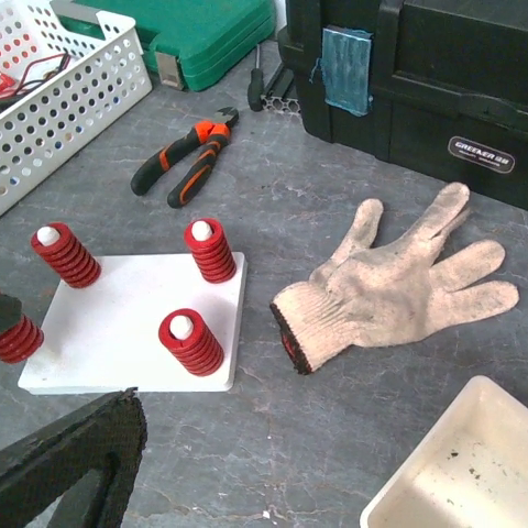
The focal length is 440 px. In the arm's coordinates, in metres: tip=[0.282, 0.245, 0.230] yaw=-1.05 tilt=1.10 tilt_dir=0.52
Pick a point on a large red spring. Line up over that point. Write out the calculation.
Large red spring: pixel (61, 248)
Going straight down, the gripper lands at: (334, 527)
Offset right in the image ≈ -0.209 m
Offset up in the image ≈ 0.179 m
Image right, in the arm's axes = (cos(yaw), sin(yaw)) = (cos(-1.05), sin(-1.05)) = (0.498, -0.867)
Image up, in the arm's axes = (-sin(yaw), cos(yaw)) = (0.867, 0.498)
Move = offset right × image right + offset up × image up = -0.209 × (0.498, -0.867) + 0.179 × (0.867, 0.498) = (0.051, 0.270) m
Target = tip + move = (0.282, 0.245) + (0.051, 0.270) = (0.333, 0.515) m
Length of the move = √(0.051² + 0.270²) = 0.275 m
Lined up to begin with (within 0.02 m)? 0.275 ≥ 0.02, so no
